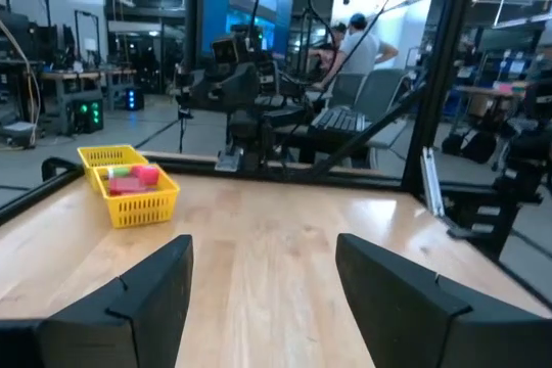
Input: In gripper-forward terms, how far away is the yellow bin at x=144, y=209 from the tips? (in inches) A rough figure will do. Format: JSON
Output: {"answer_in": 14}
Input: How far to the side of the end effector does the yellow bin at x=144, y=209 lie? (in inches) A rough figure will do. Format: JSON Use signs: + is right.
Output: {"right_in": -6}
